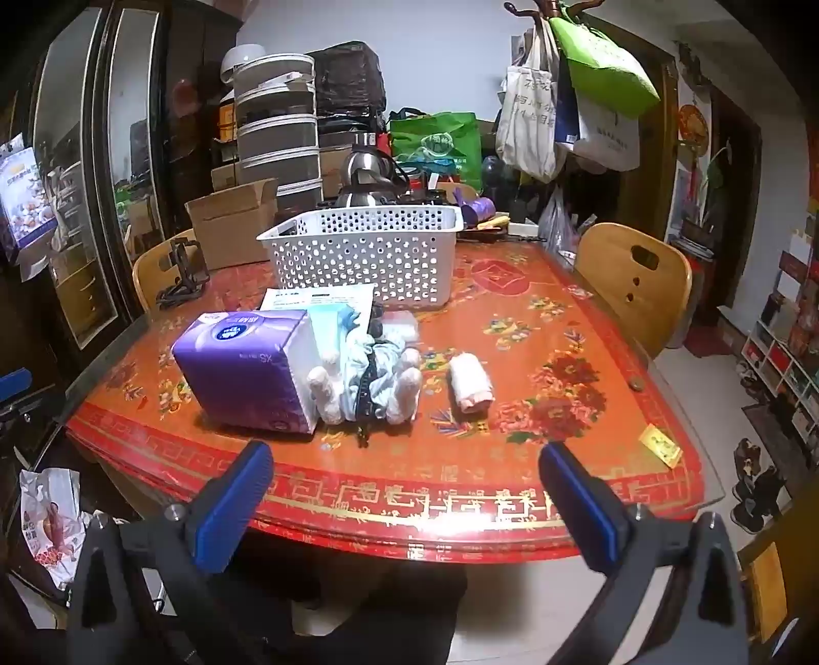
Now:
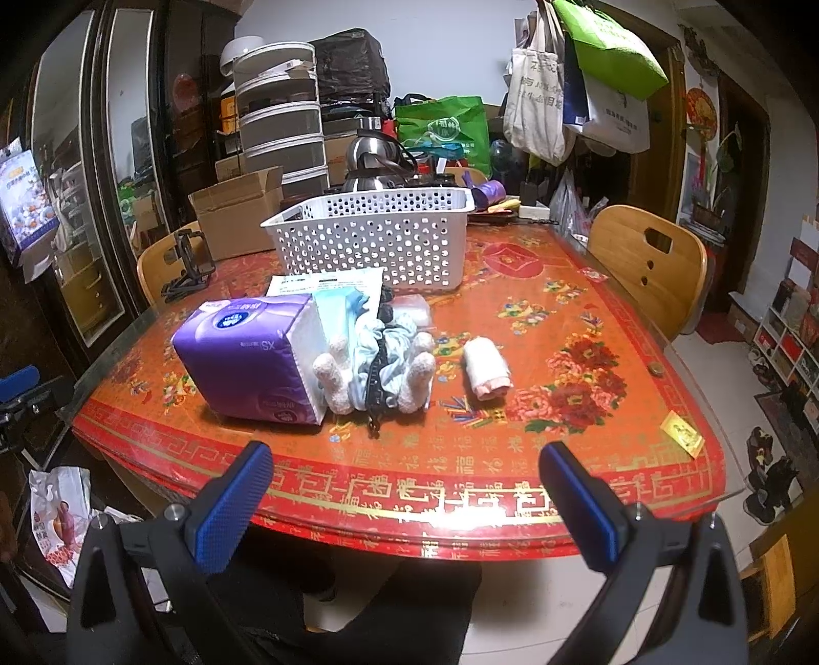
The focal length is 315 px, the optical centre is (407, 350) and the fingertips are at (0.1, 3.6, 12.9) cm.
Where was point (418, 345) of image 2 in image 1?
[406, 361]
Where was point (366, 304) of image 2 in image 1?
[357, 319]
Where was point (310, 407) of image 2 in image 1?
[303, 417]
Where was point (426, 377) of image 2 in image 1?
[413, 390]
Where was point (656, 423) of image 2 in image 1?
[634, 435]
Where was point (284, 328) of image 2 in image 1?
[281, 342]
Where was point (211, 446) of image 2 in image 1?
[206, 452]
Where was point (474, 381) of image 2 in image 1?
[459, 394]
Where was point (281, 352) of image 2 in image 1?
[278, 364]
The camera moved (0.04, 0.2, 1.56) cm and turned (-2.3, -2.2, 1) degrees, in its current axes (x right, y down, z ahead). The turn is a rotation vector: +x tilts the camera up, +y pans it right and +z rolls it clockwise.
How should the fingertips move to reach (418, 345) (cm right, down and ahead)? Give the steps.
Same point in image 1: (406, 361)
Lens distortion: small
Without the rotation = (406, 361) rotated by (2.3, 2.2, -1) degrees = (418, 348)
Disparity in y = 348 - 345 = 3 px, too small to triangulate
Depth by eye ~ 23.7 cm
Right of the camera = (x - centre x) * depth / focal length = (418 - 407) * 23.7 / 315 = 0.8 cm
Down from the camera = (y - centre y) * depth / focal length = (345 - 350) * 23.7 / 315 = -0.4 cm
From the fingertips = (right, down, depth) - fingertips = (0.8, -0.4, 23.7) - (0.1, 3.6, 12.9) = (0.7, -4.0, 10.8) cm
Between the fingers? no
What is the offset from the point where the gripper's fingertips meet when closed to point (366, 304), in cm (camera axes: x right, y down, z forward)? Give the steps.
Same point in image 1: (357, 319)
Lens distortion: small
Without the rotation = (357, 319) rotated by (2.3, 2.2, -1) degrees = (368, 307)
Disparity in y = 307 - 304 = 3 px, too small to triangulate
Depth by eye ~ 34.4 cm
Right of the camera = (x - centre x) * depth / focal length = (366 - 407) * 34.4 / 315 = -4.5 cm
Down from the camera = (y - centre y) * depth / focal length = (304 - 350) * 34.4 / 315 = -5.0 cm
From the fingertips = (right, down, depth) - fingertips = (-4.5, -5.0, 34.4) - (0.1, 3.6, 12.9) = (-4.6, -8.6, 21.5) cm
Between the fingers? no
